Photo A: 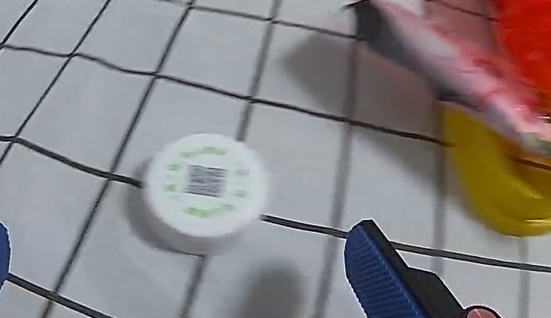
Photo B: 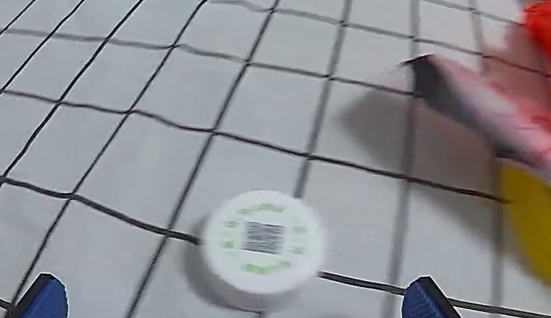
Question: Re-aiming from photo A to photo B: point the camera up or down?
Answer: Up.

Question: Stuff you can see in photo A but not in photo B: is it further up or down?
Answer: Down.

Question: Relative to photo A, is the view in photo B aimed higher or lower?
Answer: Higher.

